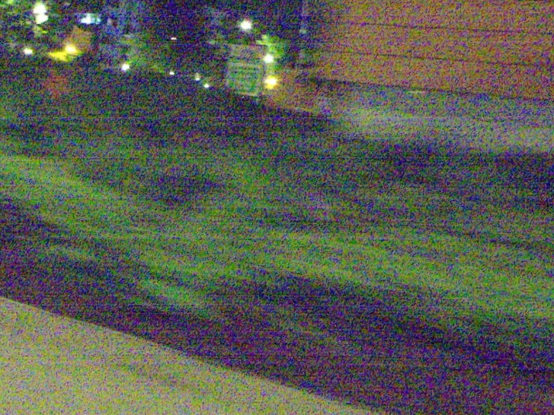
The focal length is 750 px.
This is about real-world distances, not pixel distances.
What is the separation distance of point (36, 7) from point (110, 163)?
51.1 m

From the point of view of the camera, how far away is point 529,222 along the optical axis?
621cm

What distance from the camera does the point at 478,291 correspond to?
502 cm

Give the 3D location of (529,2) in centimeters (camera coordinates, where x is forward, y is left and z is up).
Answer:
(749, -239, 190)

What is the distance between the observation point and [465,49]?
7678 millimetres

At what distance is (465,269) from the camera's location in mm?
5326

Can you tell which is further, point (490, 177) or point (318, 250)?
point (490, 177)

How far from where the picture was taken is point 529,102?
774cm

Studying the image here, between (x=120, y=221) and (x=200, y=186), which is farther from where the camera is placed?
(x=200, y=186)

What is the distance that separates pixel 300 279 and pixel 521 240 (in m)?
1.81

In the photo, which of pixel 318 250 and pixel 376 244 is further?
pixel 376 244

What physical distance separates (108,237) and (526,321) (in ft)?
9.61

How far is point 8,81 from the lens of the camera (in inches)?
385

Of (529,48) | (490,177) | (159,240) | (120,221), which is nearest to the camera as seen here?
(159,240)

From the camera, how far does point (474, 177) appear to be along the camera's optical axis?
6.75m

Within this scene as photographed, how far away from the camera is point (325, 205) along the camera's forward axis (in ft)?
21.1

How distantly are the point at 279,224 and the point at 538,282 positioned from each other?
1910mm

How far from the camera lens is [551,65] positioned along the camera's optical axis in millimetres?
7452

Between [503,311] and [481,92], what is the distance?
3342 mm

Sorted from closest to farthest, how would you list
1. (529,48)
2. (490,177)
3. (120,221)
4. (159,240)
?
(159,240)
(120,221)
(490,177)
(529,48)

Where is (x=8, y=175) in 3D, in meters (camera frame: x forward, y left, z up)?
(6.32, 2.34, 0.26)

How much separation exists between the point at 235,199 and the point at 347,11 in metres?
2.81

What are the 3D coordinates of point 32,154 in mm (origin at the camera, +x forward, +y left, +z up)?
(8010, 2700, 553)
